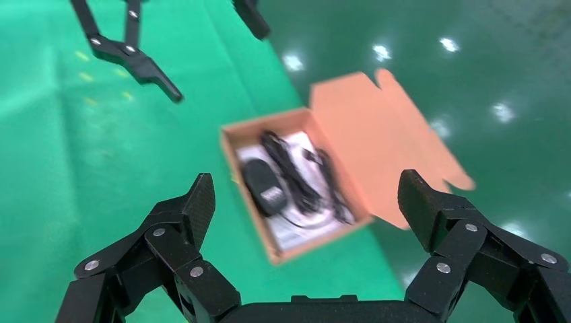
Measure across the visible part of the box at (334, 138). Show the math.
Actual size ≈ 28.1 cm
Opposite edges: (312, 87), (371, 220)
Apparent size = √((371 - 312)² + (220 - 87)²) = 145 px
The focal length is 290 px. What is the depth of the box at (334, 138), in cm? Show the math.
Depth = focal length × actual size / apparent size = 290 × 28.1 / 145 = 56.2 cm
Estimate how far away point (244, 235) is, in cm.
47.9
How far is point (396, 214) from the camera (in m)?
0.506
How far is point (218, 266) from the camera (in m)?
0.446
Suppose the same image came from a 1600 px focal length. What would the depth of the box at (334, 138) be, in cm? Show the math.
Depth = focal length × actual size / apparent size = 1600 × 28.1 / 145 = 310.1 cm
